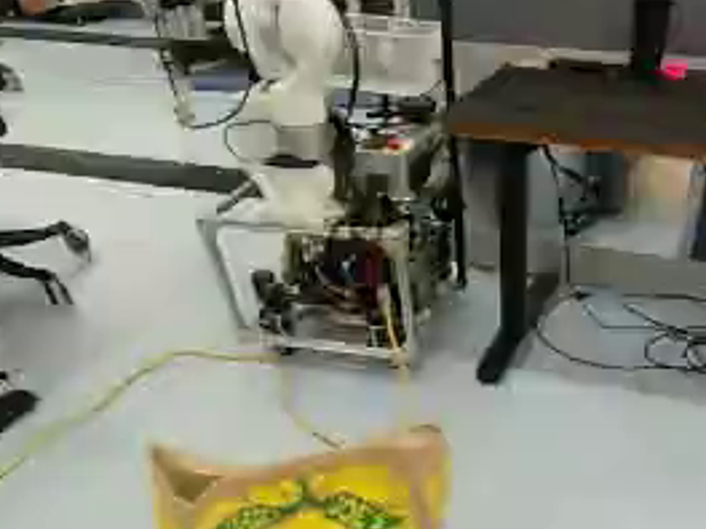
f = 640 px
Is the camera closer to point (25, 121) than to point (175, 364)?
Nope.
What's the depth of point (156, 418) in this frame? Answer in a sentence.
Measured from the camera, point (156, 418) is 1.66 m away.
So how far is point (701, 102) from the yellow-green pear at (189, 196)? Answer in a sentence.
I don't see any yellow-green pear in this image.
